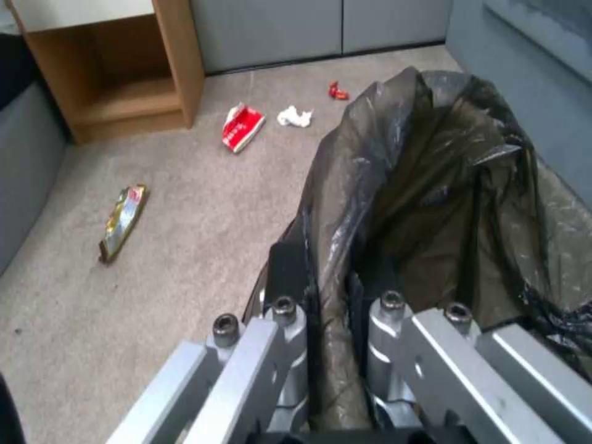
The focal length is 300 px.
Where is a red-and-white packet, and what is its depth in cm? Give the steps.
Position in the image: (242, 126)
Opposite edges: (224, 145), (253, 109)
Span in the image = sqrt((253 - 224)^2 + (145 - 109)^2) = 46 px
Real span ≈ 14.9 cm
Distance = focal length * real span / span in the image = 300 * 14.9 / 46 = 97.2 cm
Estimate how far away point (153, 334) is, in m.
0.593
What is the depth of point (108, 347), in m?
0.585
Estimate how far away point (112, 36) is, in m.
1.137
